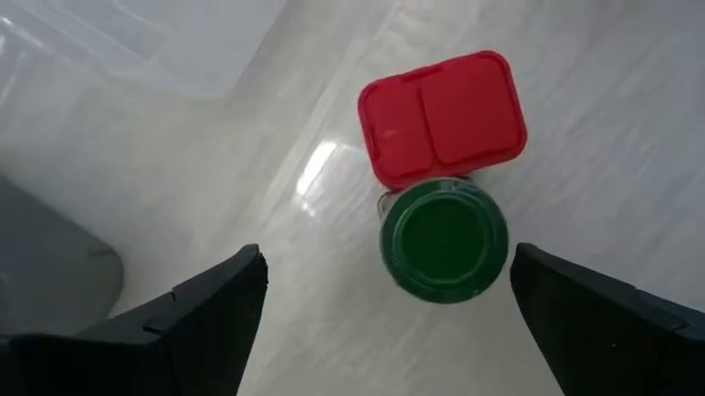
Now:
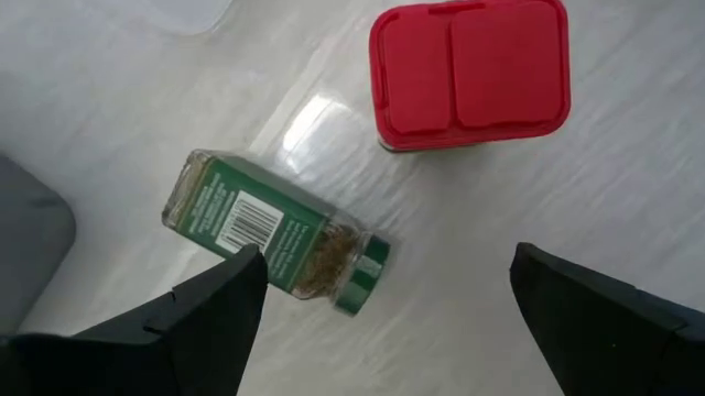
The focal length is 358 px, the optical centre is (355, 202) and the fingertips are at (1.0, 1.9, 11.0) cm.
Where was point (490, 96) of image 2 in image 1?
[461, 136]
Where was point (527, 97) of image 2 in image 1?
[489, 131]
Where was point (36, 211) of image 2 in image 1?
[89, 262]
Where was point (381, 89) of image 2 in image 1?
[373, 145]
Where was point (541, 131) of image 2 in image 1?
[508, 156]
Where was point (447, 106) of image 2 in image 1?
[427, 150]
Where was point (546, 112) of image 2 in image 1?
[508, 141]
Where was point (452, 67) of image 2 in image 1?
[426, 119]
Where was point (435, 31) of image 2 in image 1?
[408, 94]
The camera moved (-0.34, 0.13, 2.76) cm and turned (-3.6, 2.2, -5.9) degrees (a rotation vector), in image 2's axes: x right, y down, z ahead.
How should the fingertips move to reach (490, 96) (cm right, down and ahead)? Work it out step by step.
In image 1: (461, 136)
Lens distortion: small
Without the rotation = (461, 136) rotated by (3.6, -2.2, 5.9) degrees = (455, 124)
Shift in x = 455 - 490 = -35 px
Pixels from centre = 455 - 355 = 100 px
Depth = (focal length * move right - pixels from centre * move ahead) / shift = (358 * (-0.34) - 100 * 2.76) / (-35) = (-121.72 - 276) / (-35) = -397.72 / (-35) = 11.4 cm
Right of the camera = (x - centre x) * depth / focal length = (490 - 355) * 11.4 / 358 = 4.3 cm
Down from the camera = (y - centre y) * depth / focal length = (96 - 202) * 11.4 / 358 = -3.4 cm
Offset = (right, down, depth) - fingertips = (4.3, -3.4, 11.4) - (1.0, 1.9, 11.0) = (3.3, -5.3, 0.4) cm
Between the fingers? no
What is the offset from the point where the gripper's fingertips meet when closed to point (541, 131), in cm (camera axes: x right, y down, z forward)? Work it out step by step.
In image 1: (508, 156)
Lens distortion: small
Without the rotation = (508, 156) rotated by (3.6, -2.2, 5.9) degrees = (498, 149)
Shift in x = 498 - 541 = -43 px
Pixels from centre = 498 - 355 = 143 px
Depth = (focal length * move right - pixels from centre * move ahead) / shift = (358 * (-0.34) - 143 * 2.76) / (-43) = (-121.72 - 394.68) / (-43) = -516.4 / (-43) = 12.0 cm
Right of the camera = (x - centre x) * depth / focal length = (541 - 355) * 12.0 / 358 = 6.2 cm
Down from the camera = (y - centre y) * depth / focal length = (131 - 202) * 12.0 / 358 = -2.4 cm
Offset = (right, down, depth) - fingertips = (6.2, -2.4, 12.0) - (1.0, 1.9, 11.0) = (5.2, -4.3, 1.0) cm
Between the fingers? no
